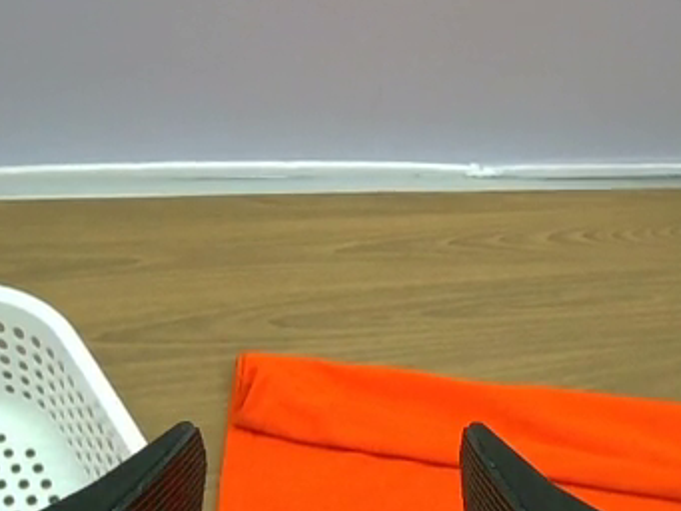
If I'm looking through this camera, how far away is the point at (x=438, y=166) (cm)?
74.1 centimeters from the camera.

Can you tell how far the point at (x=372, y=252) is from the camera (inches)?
It's about 24.9 inches away.

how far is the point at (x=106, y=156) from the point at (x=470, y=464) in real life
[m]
Approximately 0.577 meters.

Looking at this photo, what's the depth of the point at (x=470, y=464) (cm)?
The depth is 13.6 centimeters.

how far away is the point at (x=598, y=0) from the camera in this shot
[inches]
About 26.0 inches.

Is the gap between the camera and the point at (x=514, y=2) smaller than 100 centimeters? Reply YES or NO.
YES

